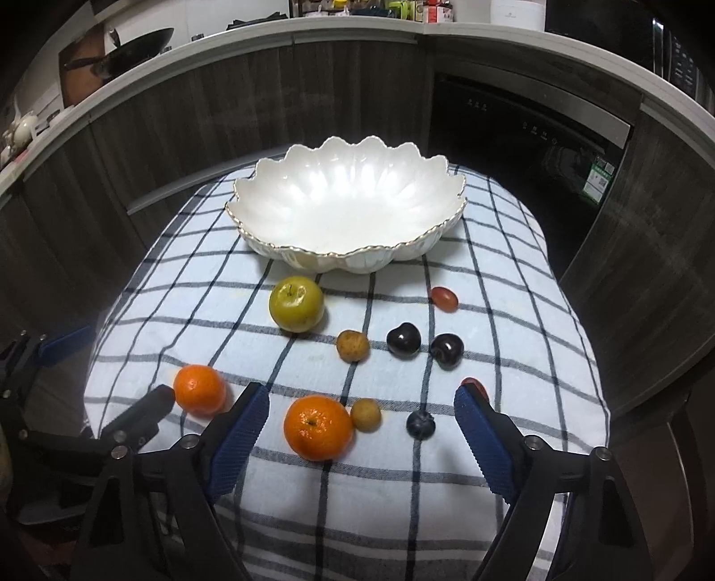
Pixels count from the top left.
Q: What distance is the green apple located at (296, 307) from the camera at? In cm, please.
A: 22
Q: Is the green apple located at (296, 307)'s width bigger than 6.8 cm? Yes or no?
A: no
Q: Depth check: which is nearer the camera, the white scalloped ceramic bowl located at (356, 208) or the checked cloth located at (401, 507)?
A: checked cloth
